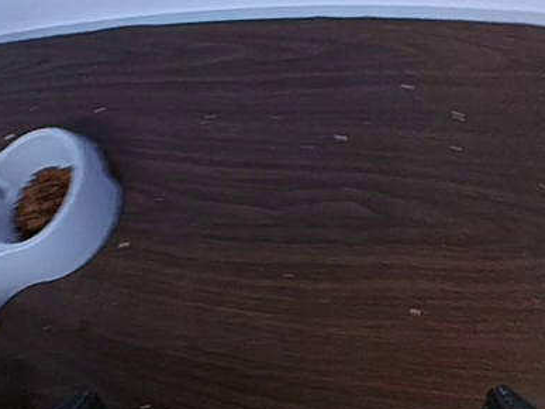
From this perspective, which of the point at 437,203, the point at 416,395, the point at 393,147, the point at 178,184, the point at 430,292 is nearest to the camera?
the point at 416,395

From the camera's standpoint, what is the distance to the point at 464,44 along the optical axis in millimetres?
450

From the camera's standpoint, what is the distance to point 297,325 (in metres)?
0.368

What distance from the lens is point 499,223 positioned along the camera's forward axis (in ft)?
1.192

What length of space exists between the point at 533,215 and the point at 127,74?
0.458m

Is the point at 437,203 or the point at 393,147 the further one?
the point at 393,147

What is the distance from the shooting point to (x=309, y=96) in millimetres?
461

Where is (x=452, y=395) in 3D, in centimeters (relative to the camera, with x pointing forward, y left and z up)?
(31.7, -13.1, -14.2)

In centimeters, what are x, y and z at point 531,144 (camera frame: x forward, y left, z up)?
(38.5, -23.4, 5.1)

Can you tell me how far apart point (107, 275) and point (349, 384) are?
0.235m

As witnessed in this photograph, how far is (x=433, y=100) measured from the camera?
42.8cm

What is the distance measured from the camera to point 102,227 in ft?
1.425

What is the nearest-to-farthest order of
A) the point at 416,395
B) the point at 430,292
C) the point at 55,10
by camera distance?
the point at 416,395 < the point at 430,292 < the point at 55,10

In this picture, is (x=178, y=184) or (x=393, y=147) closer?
(x=393, y=147)

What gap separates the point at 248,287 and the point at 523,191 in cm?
24.6

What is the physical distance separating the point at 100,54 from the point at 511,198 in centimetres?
50.2

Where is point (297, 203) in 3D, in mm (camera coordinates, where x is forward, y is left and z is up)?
(413, -22, 1)

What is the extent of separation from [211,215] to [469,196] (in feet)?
0.739

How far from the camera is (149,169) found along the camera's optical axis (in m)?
0.465

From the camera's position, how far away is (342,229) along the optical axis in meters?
0.394

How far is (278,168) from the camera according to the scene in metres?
0.432

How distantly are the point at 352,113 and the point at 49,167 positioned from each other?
323 mm

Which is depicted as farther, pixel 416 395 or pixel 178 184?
pixel 178 184
